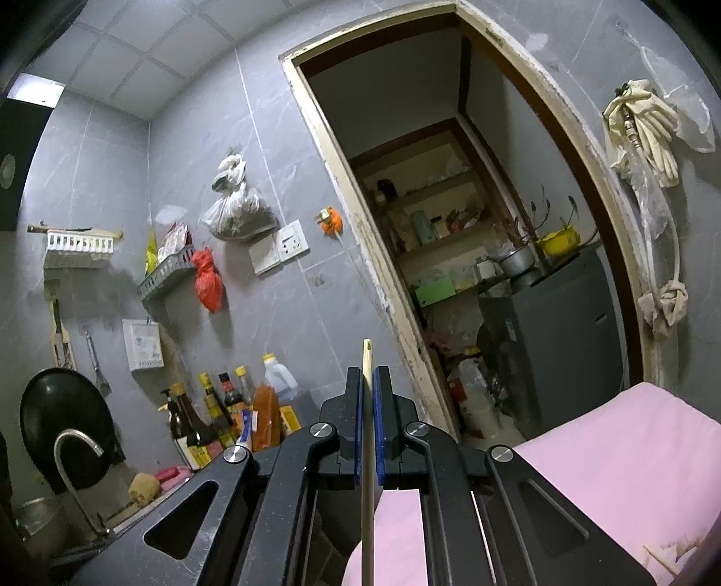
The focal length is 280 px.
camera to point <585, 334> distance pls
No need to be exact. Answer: 0.85m
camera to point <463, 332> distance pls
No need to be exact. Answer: 1.77m
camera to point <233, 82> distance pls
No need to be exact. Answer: 0.74m
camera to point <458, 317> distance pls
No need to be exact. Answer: 1.81m
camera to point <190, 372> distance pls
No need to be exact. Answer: 0.83m
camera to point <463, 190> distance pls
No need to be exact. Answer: 1.85m
